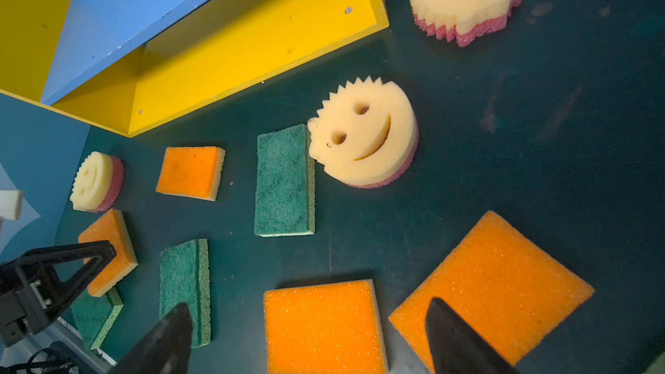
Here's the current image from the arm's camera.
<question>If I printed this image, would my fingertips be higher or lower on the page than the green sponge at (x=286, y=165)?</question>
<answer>lower</answer>
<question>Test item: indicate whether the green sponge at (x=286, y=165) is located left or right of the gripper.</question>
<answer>left</answer>
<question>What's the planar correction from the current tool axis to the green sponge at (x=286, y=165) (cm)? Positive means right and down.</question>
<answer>(-1.7, 5.6)</answer>
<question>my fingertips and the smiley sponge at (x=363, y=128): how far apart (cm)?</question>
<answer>18.8</answer>
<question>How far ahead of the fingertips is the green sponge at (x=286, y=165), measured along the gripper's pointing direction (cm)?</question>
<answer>21.2</answer>
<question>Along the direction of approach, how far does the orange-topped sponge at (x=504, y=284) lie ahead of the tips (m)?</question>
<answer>0.069</answer>
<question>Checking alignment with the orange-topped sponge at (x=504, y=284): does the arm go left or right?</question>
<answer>right</answer>
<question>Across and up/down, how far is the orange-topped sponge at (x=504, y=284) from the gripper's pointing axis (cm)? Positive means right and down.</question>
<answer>(14.4, 7.2)</answer>
